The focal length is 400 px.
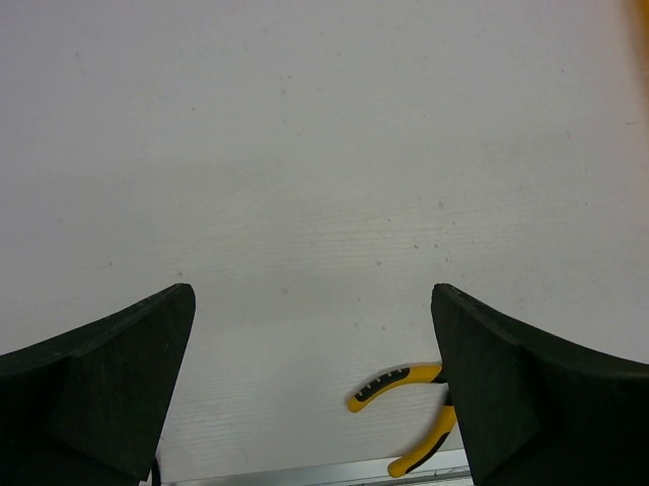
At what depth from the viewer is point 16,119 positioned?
0.35 m

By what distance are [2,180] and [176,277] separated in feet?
0.59

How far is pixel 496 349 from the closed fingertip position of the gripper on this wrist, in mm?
73

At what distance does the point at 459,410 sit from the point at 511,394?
1.50 inches

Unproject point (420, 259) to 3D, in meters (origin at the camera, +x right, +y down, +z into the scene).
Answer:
(0.082, 0.010, 0.348)

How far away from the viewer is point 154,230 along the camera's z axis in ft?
1.13

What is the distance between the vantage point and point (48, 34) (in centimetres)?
36.6

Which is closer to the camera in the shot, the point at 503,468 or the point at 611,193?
the point at 503,468

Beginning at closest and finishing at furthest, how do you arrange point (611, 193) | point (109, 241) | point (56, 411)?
point (56, 411) < point (109, 241) < point (611, 193)

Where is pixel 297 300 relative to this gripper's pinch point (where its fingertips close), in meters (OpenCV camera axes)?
(-0.019, 0.028, 0.190)

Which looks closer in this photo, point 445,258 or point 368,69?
point 445,258

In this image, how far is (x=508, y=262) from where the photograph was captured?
0.35 m

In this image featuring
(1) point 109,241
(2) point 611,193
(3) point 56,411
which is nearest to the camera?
(3) point 56,411

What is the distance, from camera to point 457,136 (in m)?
0.37

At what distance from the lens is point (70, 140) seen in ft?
1.16

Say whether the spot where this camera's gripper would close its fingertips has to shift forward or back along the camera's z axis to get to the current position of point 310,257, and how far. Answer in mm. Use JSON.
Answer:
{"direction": "forward", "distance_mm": 195}

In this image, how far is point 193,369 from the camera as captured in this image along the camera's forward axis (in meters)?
0.33

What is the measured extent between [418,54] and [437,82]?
0.03 metres

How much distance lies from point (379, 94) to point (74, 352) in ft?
1.14

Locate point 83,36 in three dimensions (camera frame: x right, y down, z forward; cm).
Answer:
(-22.8, -19.9, 36.7)

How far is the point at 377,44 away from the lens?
1.236 feet

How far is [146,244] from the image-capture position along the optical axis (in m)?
0.34

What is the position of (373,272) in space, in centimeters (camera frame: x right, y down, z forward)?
(4.0, 2.1, 34.5)

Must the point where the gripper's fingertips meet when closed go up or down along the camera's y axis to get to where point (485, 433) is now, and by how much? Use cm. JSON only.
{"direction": "down", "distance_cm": 3.1}

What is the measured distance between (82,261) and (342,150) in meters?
0.25

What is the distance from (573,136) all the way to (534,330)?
1.158ft
